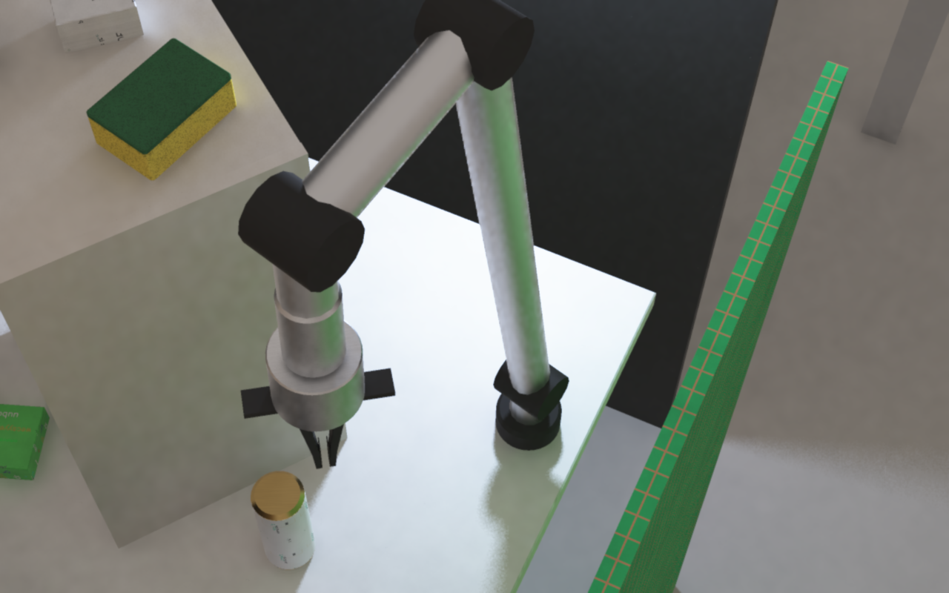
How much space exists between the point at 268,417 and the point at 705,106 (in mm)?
706

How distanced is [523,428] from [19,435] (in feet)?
1.782

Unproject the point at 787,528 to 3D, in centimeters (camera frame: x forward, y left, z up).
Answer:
(245.9, -51.8, -38.4)

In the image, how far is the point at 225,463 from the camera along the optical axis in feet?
5.042

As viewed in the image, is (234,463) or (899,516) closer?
(234,463)

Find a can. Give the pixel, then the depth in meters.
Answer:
(283,519), 1.442 meters

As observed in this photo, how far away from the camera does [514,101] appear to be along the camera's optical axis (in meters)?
1.069

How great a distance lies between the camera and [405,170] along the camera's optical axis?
226.9 centimetres

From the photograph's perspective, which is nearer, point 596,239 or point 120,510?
point 120,510

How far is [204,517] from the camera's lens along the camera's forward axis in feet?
5.190

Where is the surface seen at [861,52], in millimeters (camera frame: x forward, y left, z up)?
(3016, -784, 494)

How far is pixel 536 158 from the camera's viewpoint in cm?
209.8

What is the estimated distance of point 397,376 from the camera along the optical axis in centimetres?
167.5

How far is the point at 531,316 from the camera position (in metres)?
1.373

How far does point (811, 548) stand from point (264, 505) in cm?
127.0

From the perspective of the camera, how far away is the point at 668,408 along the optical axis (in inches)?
98.02

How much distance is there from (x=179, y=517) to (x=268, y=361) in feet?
1.865

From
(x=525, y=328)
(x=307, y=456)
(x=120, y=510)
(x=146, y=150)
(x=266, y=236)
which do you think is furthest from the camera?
(x=307, y=456)
